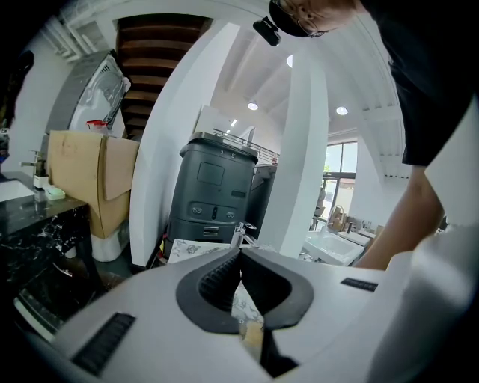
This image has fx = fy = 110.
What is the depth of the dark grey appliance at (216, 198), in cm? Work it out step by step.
Real size ≈ 50.6 cm
Edges: (174, 192), (246, 203)
Apparent size = √((246 - 174)² + (203 - 192)²) = 73 px
Depth = focal length · real size / apparent size = 110 · 50.6 / 73 = 76.2 cm
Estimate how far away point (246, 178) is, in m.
0.81
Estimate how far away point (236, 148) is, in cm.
69.5
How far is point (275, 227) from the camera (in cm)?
66.9
